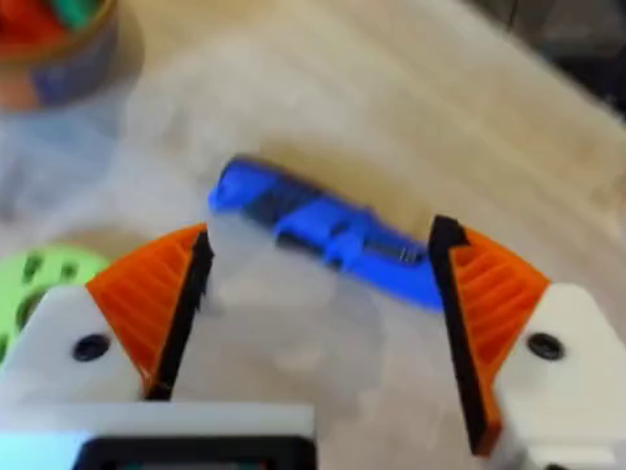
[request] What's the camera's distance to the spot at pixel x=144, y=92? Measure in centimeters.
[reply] The distance from the camera to the spot at pixel x=144, y=92 is 34.7 centimeters.
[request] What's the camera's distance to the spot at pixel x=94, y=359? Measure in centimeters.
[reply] The distance from the camera to the spot at pixel x=94, y=359 is 11.4 centimeters.
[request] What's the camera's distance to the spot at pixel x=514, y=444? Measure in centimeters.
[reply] The distance from the camera to the spot at pixel x=514, y=444 is 10.0 centimeters.
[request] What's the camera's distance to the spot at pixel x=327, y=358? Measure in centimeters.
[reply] The distance from the camera to the spot at pixel x=327, y=358 is 35.3 centimeters.
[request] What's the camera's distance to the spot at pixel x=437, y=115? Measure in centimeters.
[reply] The distance from the camera to the spot at pixel x=437, y=115 is 43.8 centimeters.
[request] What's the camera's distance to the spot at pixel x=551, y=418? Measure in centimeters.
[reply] The distance from the camera to the spot at pixel x=551, y=418 is 10.0 centimeters.
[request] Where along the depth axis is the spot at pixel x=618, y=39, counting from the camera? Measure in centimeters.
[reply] The spot at pixel x=618, y=39 has a depth from the camera of 172.8 centimeters.
